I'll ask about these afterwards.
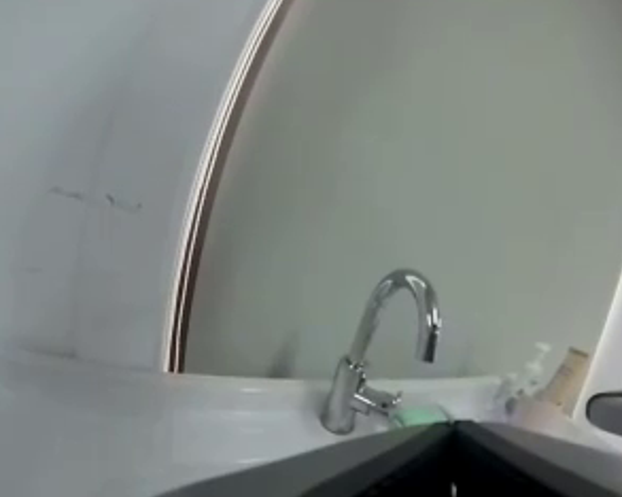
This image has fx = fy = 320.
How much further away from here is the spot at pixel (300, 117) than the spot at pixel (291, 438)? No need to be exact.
6 in
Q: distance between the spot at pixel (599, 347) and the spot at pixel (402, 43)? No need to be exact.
57 in
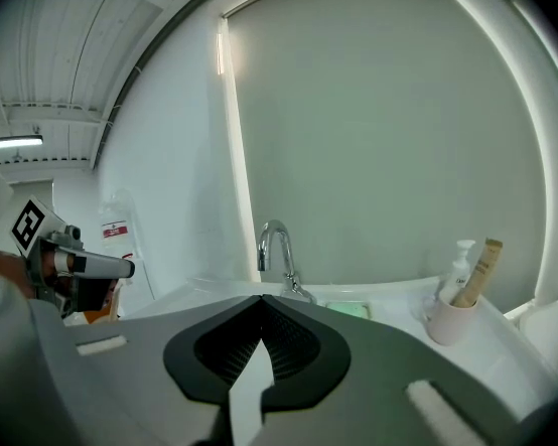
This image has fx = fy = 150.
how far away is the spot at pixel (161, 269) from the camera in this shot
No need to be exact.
30 in
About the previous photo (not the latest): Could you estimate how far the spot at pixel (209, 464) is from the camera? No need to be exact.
13 in
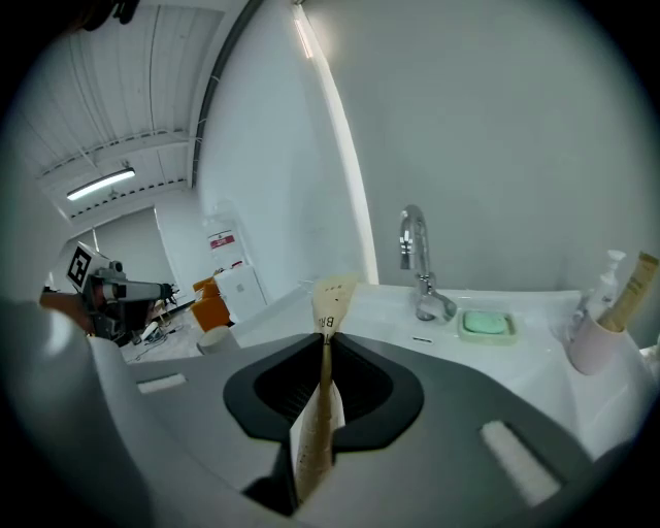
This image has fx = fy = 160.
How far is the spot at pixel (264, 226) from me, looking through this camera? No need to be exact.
32 in
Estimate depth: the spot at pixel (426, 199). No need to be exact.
16 in
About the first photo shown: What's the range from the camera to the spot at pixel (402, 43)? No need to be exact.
22 in
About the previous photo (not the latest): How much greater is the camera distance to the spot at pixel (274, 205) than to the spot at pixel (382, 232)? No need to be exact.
5 in
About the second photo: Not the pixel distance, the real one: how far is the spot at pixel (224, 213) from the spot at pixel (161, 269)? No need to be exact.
26 in
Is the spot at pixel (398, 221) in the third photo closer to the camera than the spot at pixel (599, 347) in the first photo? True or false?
true
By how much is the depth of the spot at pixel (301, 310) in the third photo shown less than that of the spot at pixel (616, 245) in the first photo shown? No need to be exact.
14 in
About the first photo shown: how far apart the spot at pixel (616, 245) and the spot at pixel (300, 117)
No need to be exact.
50 in
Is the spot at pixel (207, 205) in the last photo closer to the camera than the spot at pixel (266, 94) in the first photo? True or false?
false
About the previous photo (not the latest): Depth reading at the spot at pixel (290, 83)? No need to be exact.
19 in
